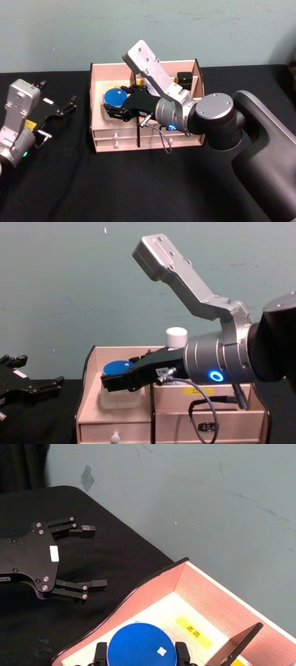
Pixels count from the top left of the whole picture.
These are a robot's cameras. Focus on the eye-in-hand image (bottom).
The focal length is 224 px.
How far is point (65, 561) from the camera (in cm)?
44.9
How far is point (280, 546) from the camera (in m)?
0.33
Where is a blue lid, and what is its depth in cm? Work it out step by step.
Pixel: (140, 653)
Opposite edges: (108, 656), (175, 656)
Size in pixels = 175 - 108 = 67 px
Real size ≈ 4.8 cm
Depth = focal length · real size / size in pixels = 224 · 4.8 / 67 = 16.0 cm
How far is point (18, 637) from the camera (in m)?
0.32
